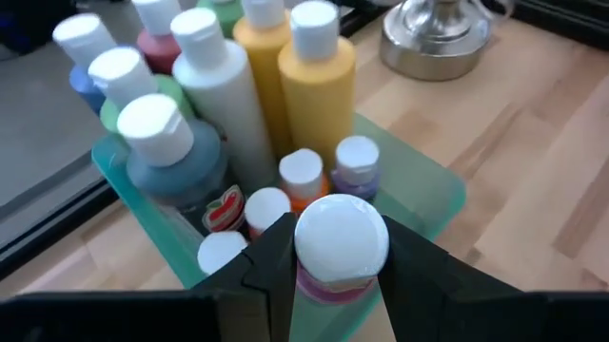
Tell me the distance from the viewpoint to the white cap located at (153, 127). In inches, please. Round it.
Estimated at 5 inches.
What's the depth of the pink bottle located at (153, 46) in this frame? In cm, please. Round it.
21 centimetres, roughly.
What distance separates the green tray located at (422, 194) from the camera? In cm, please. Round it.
Roughly 29 centimetres.
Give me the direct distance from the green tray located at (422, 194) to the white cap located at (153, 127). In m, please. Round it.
My estimate is 0.23 metres.
